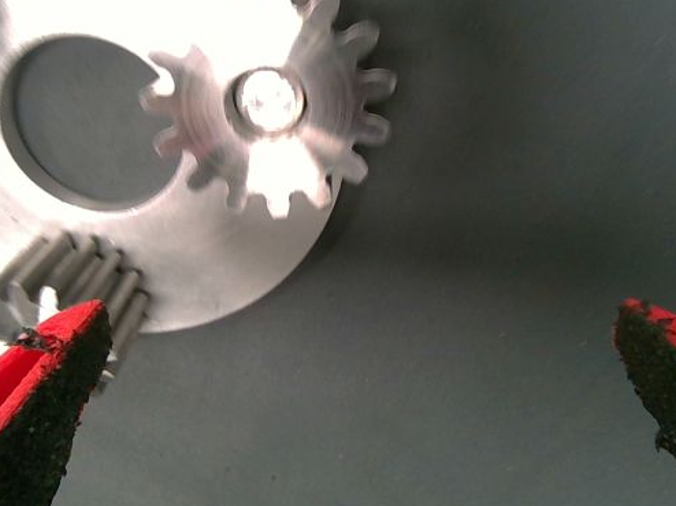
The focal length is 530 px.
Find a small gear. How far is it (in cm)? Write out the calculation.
Position in the image: (275, 131)
Edge pixels: (187, 151), (386, 70)
Size in the image = sqrt((386 - 187)^2 + (151 - 70)^2) = 215 px
True size ≈ 4.4 cm
Depth = focal length * true size / size in the image = 530 * 4.4 / 215 = 10.8 cm
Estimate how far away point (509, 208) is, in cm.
15.8
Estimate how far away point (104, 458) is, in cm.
20.9
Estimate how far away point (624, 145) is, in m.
0.149
